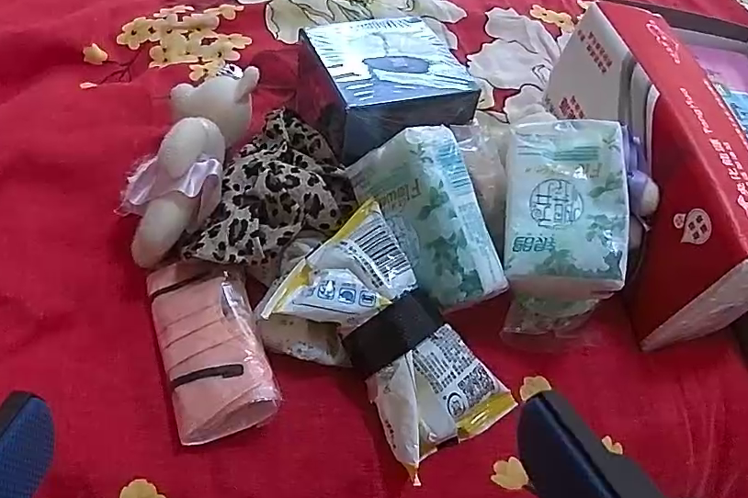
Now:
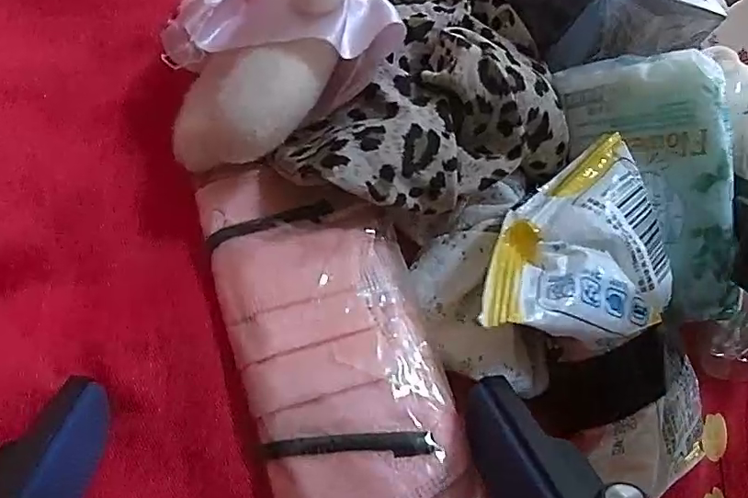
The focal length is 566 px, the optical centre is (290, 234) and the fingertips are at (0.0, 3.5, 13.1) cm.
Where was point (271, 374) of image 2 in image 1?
[170, 351]
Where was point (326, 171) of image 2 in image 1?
[193, 252]
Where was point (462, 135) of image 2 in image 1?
[266, 217]
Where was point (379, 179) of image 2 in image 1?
[218, 250]
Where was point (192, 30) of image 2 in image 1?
[127, 196]
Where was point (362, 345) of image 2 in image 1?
[211, 329]
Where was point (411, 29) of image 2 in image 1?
[248, 168]
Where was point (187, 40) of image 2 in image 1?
[126, 201]
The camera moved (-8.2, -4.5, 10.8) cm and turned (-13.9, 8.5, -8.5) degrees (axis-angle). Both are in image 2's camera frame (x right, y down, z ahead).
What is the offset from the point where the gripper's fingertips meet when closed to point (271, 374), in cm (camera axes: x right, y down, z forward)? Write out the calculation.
Match in image 1: (170, 351)
Lens distortion: small
With the camera's turn undone = (170, 351) rotated by (13.9, -8.5, 8.5) degrees = (75, 189)
Shift in x = 75 − 271 = -196 px
Pixels from centre = 75 − 290 = -215 px
Depth = (focal length × move right − pixels from centre × move ahead) ÷ shift = (566 × (-8.2) − (-215) × 10.8) ÷ (-196) = (-4641.2 − (-2322)) ÷ (-196) = -2319.2 ÷ (-196) = 11.8 cm
Right of the camera = (x − centre x) × depth ÷ focal length = (271 − 290) × 11.8 ÷ 566 = -0.4 cm
Down from the camera = (y − centre y) × depth ÷ focal length = (374 − 234) × 11.8 ÷ 566 = 2.9 cm
Offset = (right, down, depth) − fingertips = (-0.4, 2.9, 11.8) − (0.0, 3.5, 13.1) = (-0.4, -0.6, -1.3) cm
Is that point where the fingertips would close? yes
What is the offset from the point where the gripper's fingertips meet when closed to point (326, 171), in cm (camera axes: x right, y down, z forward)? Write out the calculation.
Match in image 1: (193, 252)
Lens distortion: small
With the camera's turn undone = (193, 252) rotated by (13.9, -8.5, 8.5) degrees = (109, 89)
Shift in x = 109 − 326 = -217 px
Pixels from centre = 109 − 290 = -181 px
Depth = (focal length × move right − pixels from centre × move ahead) ÷ shift = (566 × (-8.2) − (-181) × 10.8) ÷ (-217) = (-4641.2 − (-1954.8)) ÷ (-217) = -2686.4 ÷ (-217) = 12.4 cm
Right of the camera = (x − centre x) × depth ÷ focal length = (326 − 290) × 12.4 ÷ 566 = 0.8 cm
Down from the camera = (y − centre y) × depth ÷ focal length = (171 − 234) × 12.4 ÷ 566 = -1.4 cm
Offset = (right, down, depth) − fingertips = (0.8, -1.4, 12.4) − (0.0, 3.5, 13.1) = (0.8, -4.9, -0.7) cm
Is that point where the fingertips would close? no
